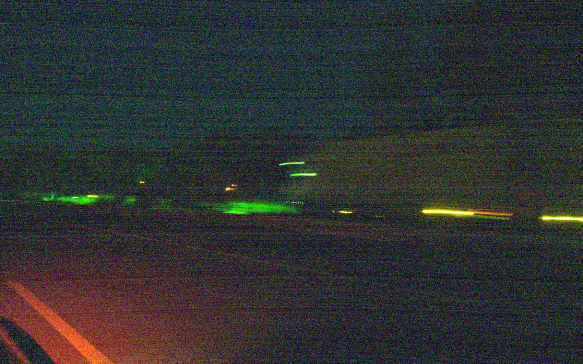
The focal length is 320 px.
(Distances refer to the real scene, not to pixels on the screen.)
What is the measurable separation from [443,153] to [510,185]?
2470mm

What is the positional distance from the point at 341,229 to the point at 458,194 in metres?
7.71

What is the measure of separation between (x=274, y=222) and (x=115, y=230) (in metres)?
7.02

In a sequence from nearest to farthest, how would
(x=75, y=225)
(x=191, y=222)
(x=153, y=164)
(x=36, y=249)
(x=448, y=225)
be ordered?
1. (x=448, y=225)
2. (x=36, y=249)
3. (x=191, y=222)
4. (x=75, y=225)
5. (x=153, y=164)

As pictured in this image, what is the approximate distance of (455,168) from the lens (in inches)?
487

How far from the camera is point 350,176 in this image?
1524cm

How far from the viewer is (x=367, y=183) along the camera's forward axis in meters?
14.7

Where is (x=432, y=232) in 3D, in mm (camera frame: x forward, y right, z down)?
(5445, 2353, 818)

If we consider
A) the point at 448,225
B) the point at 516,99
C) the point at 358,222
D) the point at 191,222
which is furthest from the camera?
the point at 516,99

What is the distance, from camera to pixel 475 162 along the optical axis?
469 inches

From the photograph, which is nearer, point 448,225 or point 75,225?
point 448,225

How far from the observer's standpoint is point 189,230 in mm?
10569

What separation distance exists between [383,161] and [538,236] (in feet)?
32.1

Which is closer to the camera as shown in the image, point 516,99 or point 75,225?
point 75,225

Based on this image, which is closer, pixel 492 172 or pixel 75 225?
pixel 492 172

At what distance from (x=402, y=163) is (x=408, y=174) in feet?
1.76

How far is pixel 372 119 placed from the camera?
80.4 feet

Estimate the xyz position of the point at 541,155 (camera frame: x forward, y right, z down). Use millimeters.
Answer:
(10717, 8144, -844)

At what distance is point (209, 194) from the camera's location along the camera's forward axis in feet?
35.9

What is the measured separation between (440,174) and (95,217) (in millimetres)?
15042

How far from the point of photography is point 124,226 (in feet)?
41.3

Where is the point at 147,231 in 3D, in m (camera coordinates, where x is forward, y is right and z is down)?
(10.97, -4.93, 1.66)

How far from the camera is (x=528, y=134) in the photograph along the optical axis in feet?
35.9
